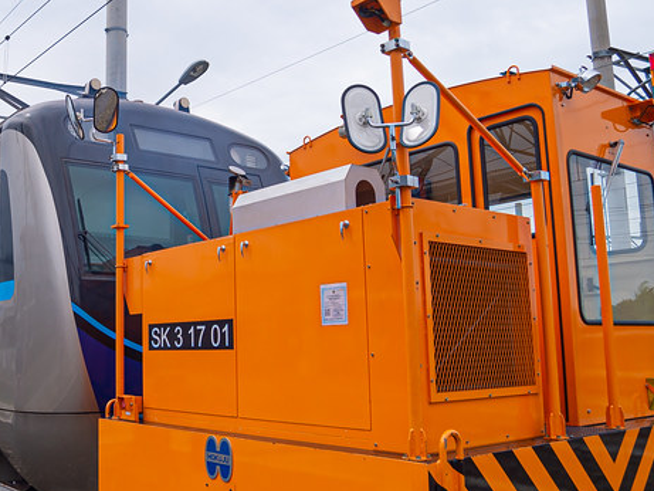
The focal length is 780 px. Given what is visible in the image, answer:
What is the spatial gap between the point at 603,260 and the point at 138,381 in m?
2.94

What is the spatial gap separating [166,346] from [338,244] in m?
1.54

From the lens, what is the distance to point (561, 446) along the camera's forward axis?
347cm

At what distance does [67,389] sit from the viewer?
16.7 feet

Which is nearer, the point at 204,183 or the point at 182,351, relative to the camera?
the point at 182,351

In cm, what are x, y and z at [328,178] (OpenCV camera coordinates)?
(-1, -31, 363)

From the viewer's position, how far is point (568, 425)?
4033 mm

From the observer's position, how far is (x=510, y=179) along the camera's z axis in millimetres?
4241

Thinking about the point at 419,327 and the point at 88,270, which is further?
the point at 88,270

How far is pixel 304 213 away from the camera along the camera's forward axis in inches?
145

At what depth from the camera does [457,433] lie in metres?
3.05

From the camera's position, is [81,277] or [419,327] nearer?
[419,327]

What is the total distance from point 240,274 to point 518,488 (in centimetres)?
158

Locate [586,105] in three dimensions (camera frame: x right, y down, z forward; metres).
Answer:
(1.30, -0.72, 4.33)

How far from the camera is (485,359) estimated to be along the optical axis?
350 cm

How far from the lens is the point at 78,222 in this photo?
5434 mm

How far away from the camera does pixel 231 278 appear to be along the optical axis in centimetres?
397

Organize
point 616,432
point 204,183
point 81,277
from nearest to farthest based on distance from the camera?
point 616,432 → point 81,277 → point 204,183

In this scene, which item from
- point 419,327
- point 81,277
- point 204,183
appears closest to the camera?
point 419,327

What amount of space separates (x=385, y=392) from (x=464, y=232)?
0.79 metres

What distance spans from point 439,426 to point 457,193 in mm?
1629

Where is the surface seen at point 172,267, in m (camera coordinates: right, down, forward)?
(-0.90, 0.13, 4.44)

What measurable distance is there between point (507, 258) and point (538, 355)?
18.6 inches
